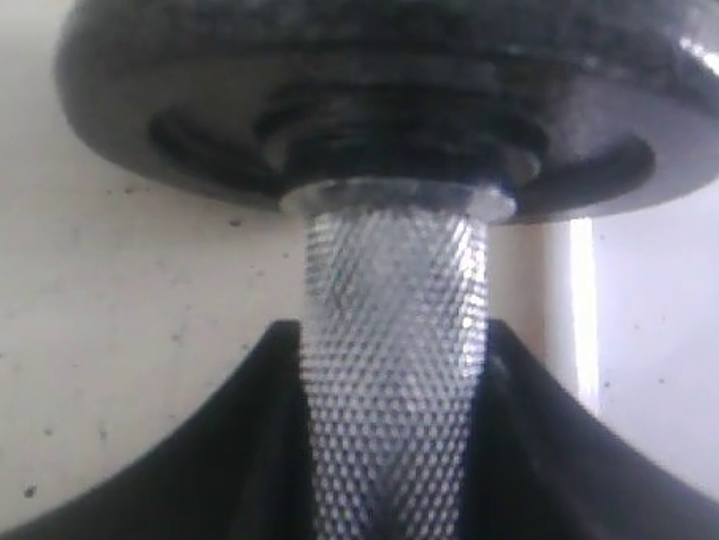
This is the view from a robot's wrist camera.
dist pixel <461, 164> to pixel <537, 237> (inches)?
3.7 inches.
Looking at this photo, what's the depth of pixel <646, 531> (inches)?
2.7 inches.
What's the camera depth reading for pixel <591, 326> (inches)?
7.0 inches.
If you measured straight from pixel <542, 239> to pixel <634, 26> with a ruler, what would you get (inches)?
4.5 inches.
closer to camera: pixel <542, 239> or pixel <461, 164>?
Pixel <461, 164>.
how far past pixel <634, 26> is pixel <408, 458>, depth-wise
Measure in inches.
1.2 inches.
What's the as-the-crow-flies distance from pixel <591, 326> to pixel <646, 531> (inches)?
4.5 inches.
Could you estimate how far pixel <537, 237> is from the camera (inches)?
6.9 inches.
